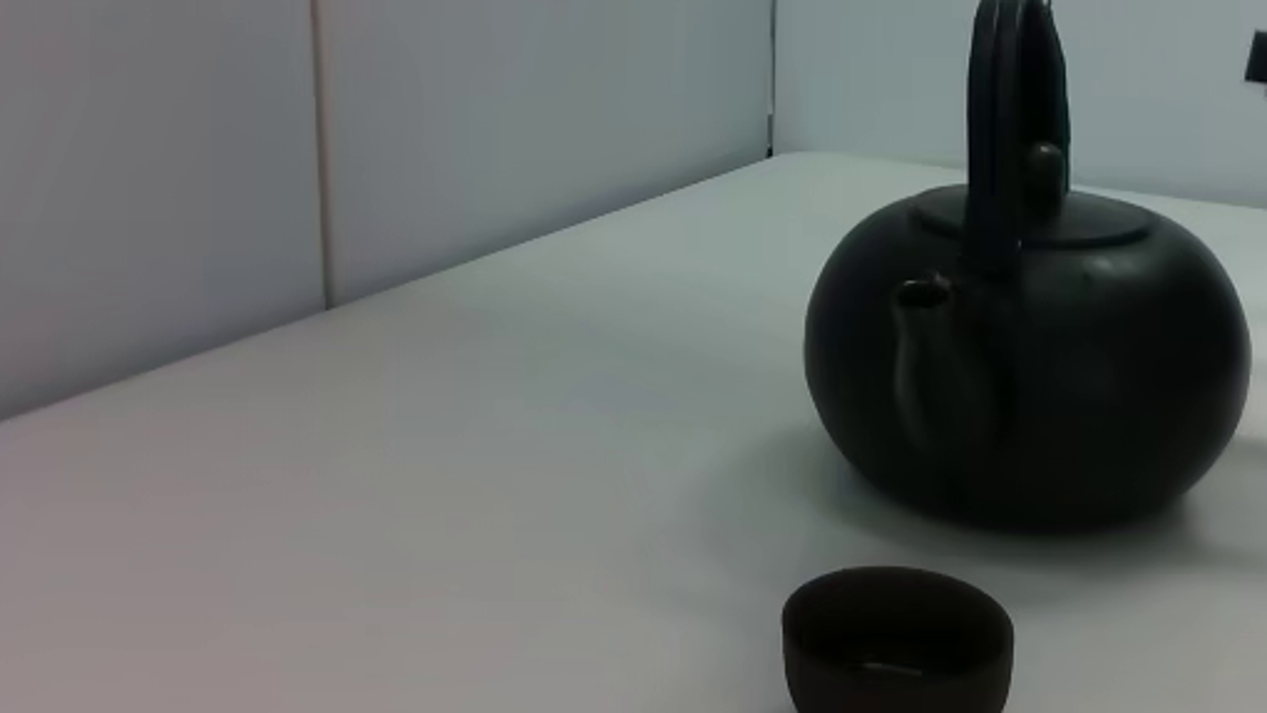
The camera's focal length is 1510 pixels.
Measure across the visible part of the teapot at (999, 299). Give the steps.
Real size: about 11.4 cm
Opposite edges: (823, 416), (1138, 208)
Size in pixels = sqrt((1138 - 823)^2 + (416 - 208)^2) = 377 px
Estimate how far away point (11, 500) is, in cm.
46.2
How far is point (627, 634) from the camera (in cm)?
38.8
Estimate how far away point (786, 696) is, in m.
0.36
